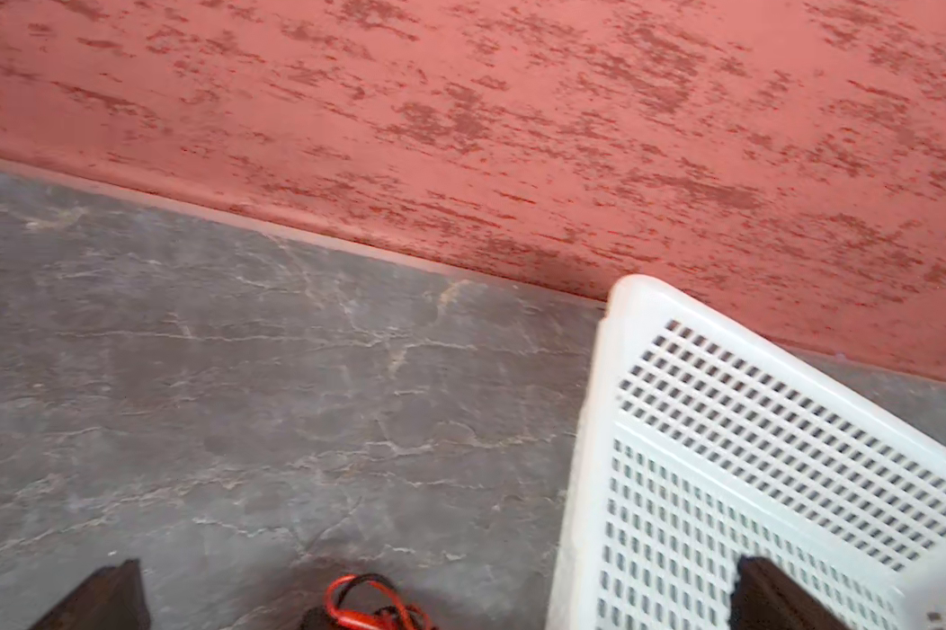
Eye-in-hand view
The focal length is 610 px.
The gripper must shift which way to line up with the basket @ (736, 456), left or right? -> right
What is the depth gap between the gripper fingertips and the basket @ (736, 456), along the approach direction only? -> 265 millimetres
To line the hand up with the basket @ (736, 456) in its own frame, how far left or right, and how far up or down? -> 220 millimetres to the right, 237 millimetres down
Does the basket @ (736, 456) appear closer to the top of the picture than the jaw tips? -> yes
